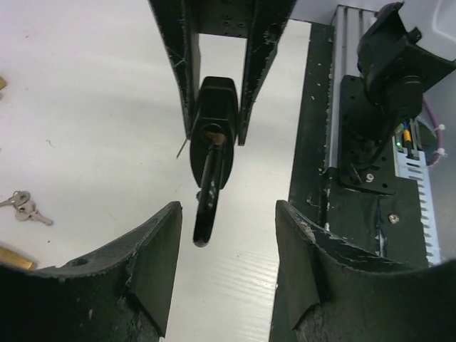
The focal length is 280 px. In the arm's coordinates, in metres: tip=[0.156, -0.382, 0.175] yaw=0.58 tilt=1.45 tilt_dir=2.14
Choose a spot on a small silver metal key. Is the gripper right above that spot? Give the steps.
Small silver metal key: pixel (27, 211)
Where the gripper would land: (226, 273)
Error right in the image ≈ -0.219 m
Error up in the image ≈ 0.062 m
Image right, in the arm's axes = (cos(yaw), sin(yaw)) = (cos(0.58), sin(0.58)) = (0.836, 0.548)
Image up, in the arm's axes = (-sin(yaw), cos(yaw)) = (-0.548, 0.836)
Move = error right · image right + error up · image up = -0.219 · (0.836, 0.548) + 0.062 · (-0.548, 0.836) = (-0.217, -0.068) m
New position = tip + move = (0.156, -0.382) + (-0.217, -0.068) = (-0.061, -0.450) m
Distance to move = √((-0.217)² + (-0.068)²) = 0.227 m
Lined up (within 0.02 m)? 0.227 ≥ 0.02, so no
